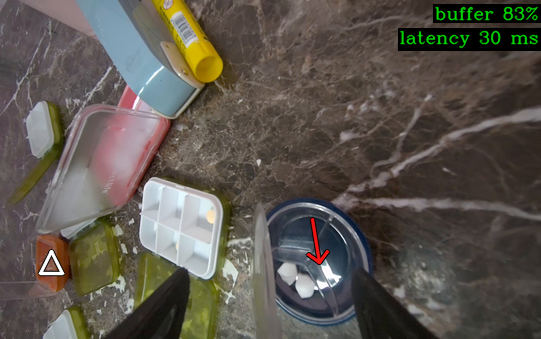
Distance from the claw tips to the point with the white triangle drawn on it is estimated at 0.37 metres.
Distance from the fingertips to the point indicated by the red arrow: 0.04 metres.
